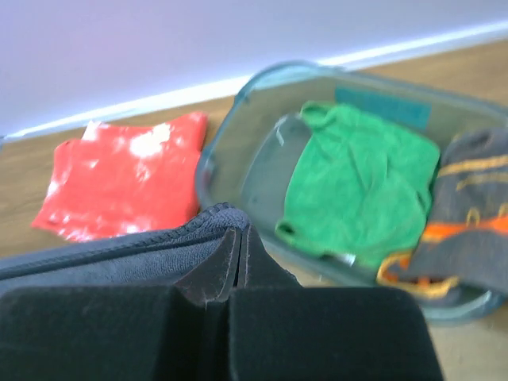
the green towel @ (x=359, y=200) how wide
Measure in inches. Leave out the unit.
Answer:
7.2
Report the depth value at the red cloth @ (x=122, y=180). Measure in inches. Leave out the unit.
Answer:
20.3
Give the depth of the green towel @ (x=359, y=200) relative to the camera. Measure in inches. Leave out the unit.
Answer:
15.2
